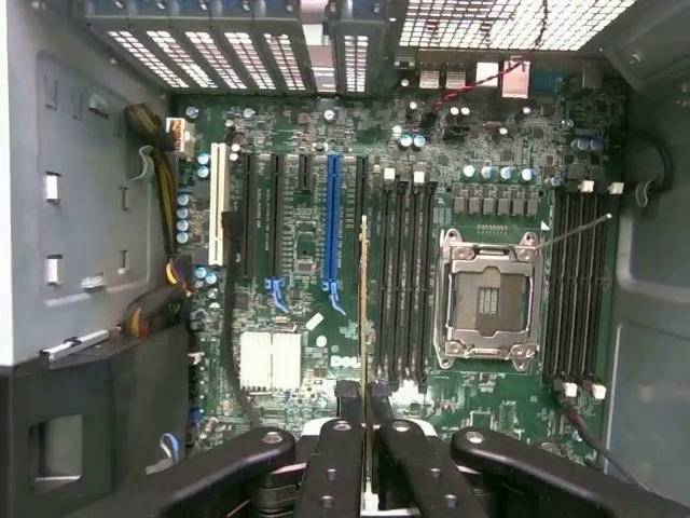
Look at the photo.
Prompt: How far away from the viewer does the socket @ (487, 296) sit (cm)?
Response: 31.1 cm, roughly.

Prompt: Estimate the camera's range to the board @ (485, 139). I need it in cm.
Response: 30.5 cm or so.

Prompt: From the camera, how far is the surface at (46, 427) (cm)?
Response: It's about 18.8 cm away.

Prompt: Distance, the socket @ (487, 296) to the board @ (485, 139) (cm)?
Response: Close to 11.3 cm.

